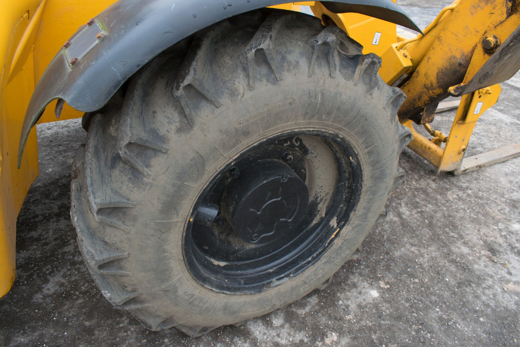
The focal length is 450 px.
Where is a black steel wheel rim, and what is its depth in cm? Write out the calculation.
Position in the image: (273, 212)
Opposite edges: (192, 276), (352, 146)
Size in the image = √((352 - 192)² + (276 - 146)²) = 206 px
True size ≈ 80.9 cm
Depth = focal length · true size / size in the image = 450 · 80.9 / 206 = 176.7 cm
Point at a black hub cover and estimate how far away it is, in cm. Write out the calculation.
Position in the image: (266, 202)
Opposite edges: (234, 229), (297, 174)
Size in the image = √((297 - 234)² + (229 - 174)²) = 84 px
True size ≈ 31.2 cm
Depth = focal length · true size / size in the image = 450 · 31.2 / 84 = 167.1 cm
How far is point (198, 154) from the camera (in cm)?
135.2
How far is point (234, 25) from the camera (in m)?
1.432
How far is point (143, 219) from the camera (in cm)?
136.9
